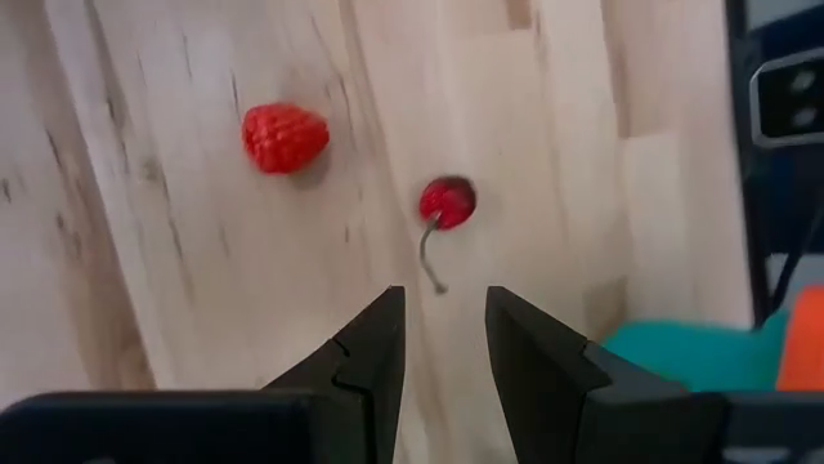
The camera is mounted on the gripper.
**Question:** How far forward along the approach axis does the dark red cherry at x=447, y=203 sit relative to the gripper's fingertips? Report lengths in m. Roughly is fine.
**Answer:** In the gripper's forward direction, the gap from the tips to the dark red cherry at x=447, y=203 measures 0.06 m.

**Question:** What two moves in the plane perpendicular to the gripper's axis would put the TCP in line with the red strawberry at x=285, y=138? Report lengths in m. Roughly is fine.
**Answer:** To center the red strawberry at x=285, y=138 on the tool axis, the gripper moves 0.05 m to the left and 0.04 m up.

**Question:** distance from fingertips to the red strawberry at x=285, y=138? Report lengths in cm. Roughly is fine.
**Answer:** From the fingertips, the distance to the red strawberry at x=285, y=138 comes to 7 cm.

